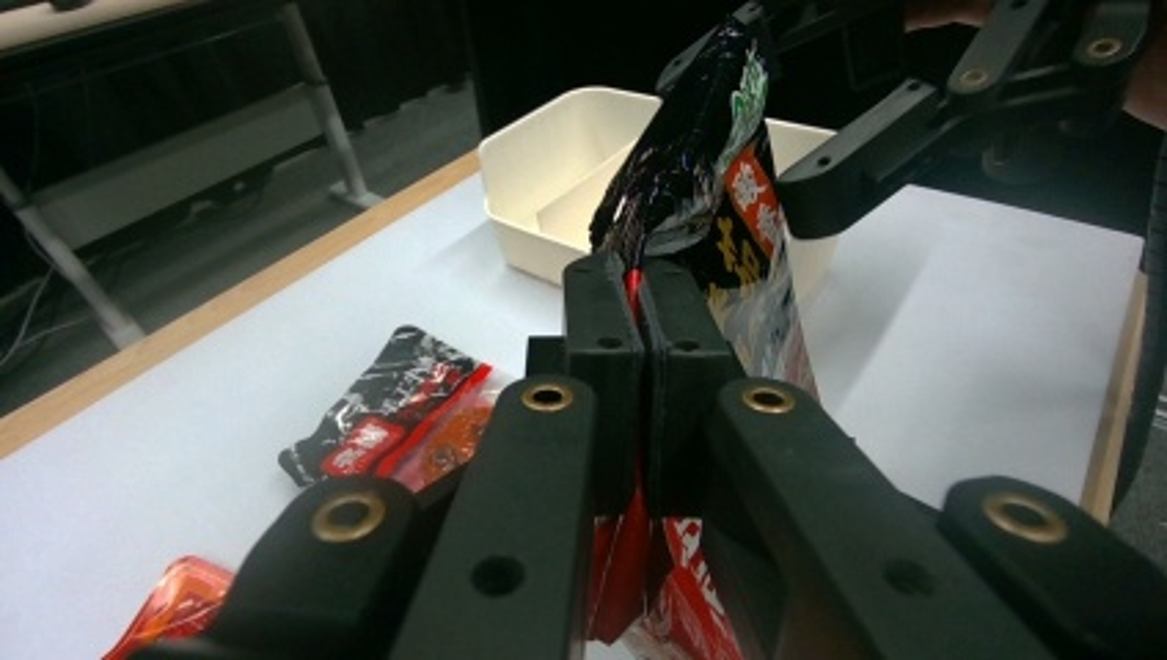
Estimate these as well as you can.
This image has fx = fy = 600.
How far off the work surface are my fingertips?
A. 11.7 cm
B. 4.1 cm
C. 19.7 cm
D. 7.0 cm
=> C
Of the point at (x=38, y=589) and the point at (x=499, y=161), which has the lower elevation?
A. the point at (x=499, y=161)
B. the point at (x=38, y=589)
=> B
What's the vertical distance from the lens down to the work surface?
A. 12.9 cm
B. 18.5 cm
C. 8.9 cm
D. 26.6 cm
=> D
